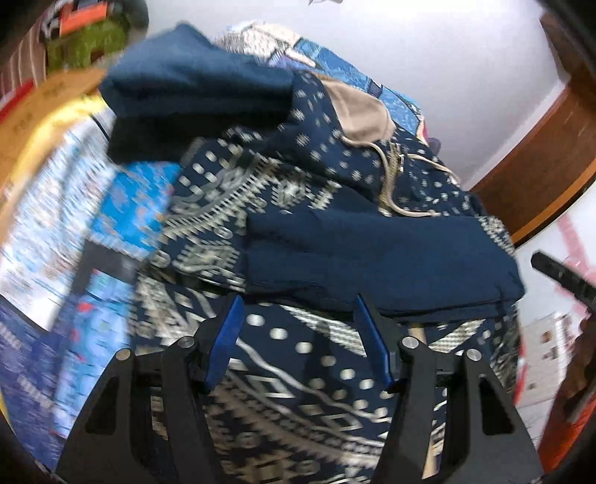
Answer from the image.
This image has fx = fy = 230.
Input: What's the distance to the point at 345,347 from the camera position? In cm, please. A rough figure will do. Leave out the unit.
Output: 15
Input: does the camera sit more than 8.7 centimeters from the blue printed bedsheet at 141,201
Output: Yes.
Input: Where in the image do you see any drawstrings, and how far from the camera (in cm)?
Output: 390,178, 24 centimeters
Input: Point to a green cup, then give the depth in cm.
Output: Not in view.
